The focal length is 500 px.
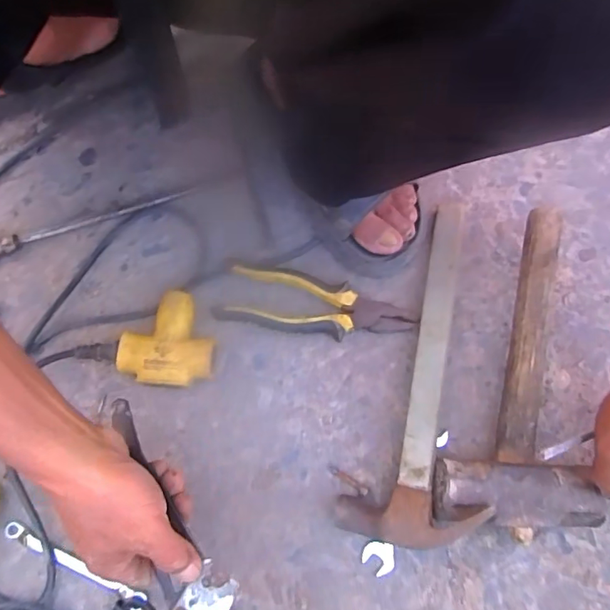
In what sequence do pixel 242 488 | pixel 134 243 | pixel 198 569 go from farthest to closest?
pixel 134 243 > pixel 242 488 > pixel 198 569

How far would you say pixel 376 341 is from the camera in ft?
1.630

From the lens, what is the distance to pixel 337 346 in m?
0.493

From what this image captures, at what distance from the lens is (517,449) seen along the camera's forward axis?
0.435 m

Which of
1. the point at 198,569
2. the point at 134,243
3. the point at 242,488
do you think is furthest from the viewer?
the point at 134,243

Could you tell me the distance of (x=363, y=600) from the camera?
0.437 meters

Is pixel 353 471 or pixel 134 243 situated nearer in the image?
pixel 353 471

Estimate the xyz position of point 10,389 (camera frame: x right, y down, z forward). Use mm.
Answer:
(-179, 51, 301)

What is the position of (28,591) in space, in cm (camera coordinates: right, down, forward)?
(-23.7, 24.6, 42.6)

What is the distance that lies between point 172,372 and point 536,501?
1.074 ft

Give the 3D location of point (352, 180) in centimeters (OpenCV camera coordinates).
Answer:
(3.9, -10.3, 41.0)

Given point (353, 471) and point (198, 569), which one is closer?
point (198, 569)

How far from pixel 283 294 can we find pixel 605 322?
1.093ft

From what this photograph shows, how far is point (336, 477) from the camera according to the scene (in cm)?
46.1

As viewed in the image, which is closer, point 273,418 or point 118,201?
point 273,418

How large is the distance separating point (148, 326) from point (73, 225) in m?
0.137

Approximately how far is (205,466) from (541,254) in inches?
14.66

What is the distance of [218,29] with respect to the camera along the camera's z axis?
1.669ft

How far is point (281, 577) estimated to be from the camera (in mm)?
438

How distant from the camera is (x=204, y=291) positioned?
49.1 cm

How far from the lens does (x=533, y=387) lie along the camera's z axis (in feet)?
1.464

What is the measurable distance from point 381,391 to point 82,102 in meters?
0.443

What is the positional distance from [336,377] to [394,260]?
0.425 ft
